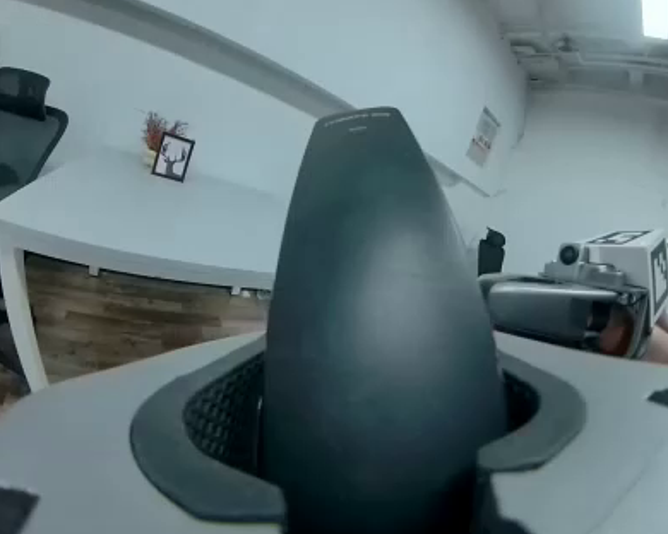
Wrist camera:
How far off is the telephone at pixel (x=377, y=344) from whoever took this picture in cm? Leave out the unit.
8
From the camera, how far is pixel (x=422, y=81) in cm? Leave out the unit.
144
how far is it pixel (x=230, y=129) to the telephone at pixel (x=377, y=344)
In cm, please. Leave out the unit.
151
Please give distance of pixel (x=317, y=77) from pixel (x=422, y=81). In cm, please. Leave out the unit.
82
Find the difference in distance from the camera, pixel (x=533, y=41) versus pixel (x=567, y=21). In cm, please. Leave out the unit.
44
